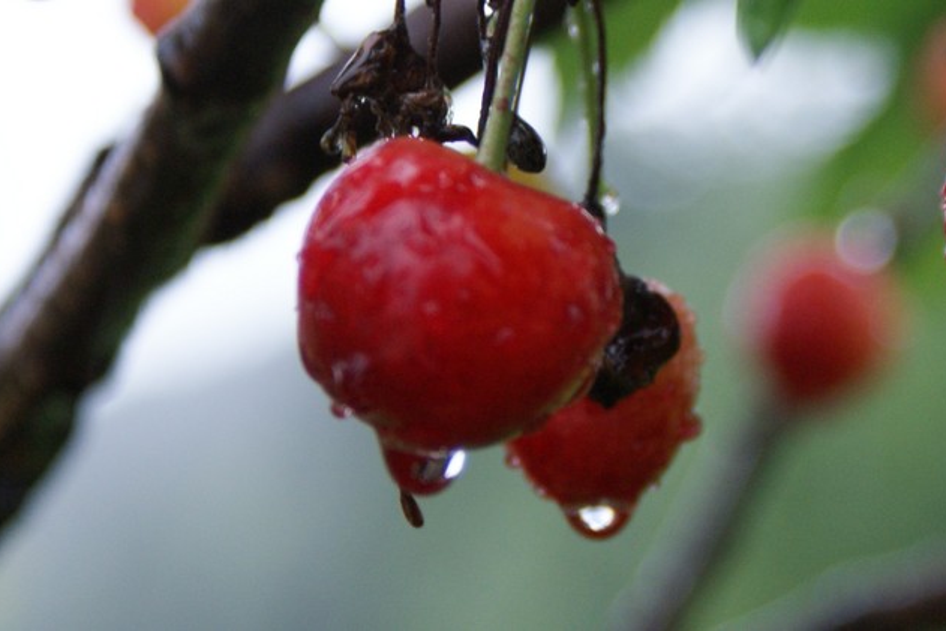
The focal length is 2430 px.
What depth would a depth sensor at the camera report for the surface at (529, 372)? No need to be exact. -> 15cm
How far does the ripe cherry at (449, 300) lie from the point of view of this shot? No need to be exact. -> 15cm
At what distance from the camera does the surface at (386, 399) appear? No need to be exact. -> 15cm
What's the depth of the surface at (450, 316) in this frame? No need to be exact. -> 15cm
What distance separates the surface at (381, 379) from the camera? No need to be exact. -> 15cm
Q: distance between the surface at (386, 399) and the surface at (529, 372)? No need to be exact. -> 1cm
